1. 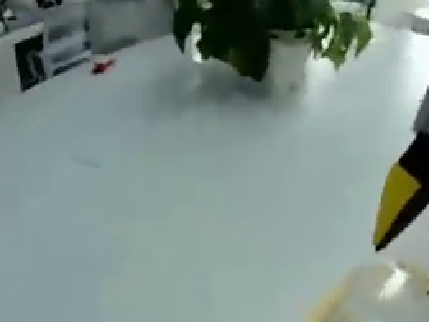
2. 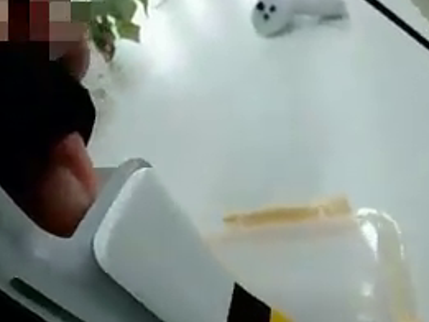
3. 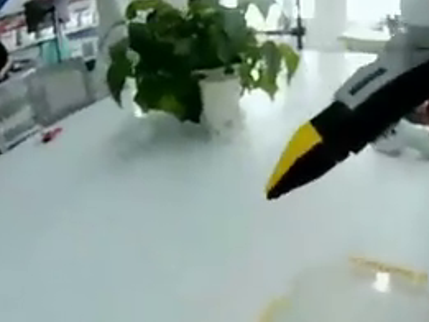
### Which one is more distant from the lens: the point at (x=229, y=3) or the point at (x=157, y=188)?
The more distant is the point at (x=229, y=3).

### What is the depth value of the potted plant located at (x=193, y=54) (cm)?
Looks like 59.3 cm.

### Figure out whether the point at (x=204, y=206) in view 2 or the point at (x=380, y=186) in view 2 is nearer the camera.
The point at (x=380, y=186) in view 2 is closest.

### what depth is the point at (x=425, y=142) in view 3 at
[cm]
It's roughly 49.9 cm from the lens.

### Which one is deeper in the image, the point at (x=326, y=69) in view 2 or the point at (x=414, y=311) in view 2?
The point at (x=326, y=69) in view 2, by depth.

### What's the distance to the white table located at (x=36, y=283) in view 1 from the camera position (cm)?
It's 31.5 cm away.

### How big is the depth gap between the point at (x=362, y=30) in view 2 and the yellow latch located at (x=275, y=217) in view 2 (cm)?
The point at (x=362, y=30) in view 2 is farther by 14.1 cm.

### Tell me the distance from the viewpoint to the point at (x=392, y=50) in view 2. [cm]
It's 33.3 cm away.

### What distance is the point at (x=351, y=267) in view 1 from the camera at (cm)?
29.6 cm from the camera.

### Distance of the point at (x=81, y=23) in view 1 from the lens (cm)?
258.0 cm.

